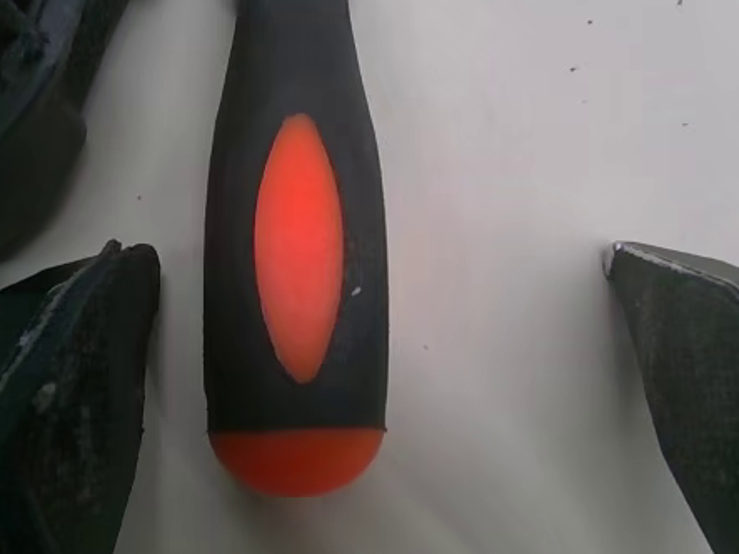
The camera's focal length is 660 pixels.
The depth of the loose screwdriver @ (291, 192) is 83 millimetres.
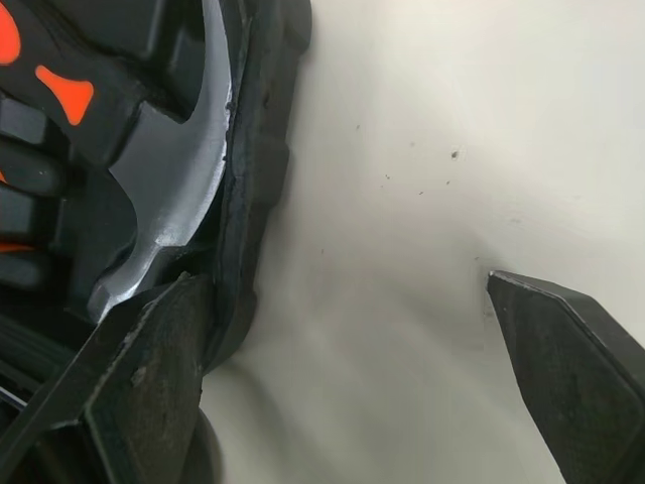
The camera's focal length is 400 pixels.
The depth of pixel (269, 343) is 127 millimetres.
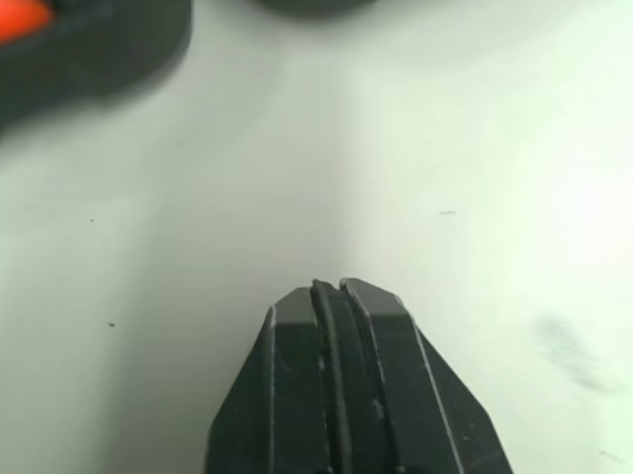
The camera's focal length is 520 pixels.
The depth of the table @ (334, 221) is 115 millimetres.
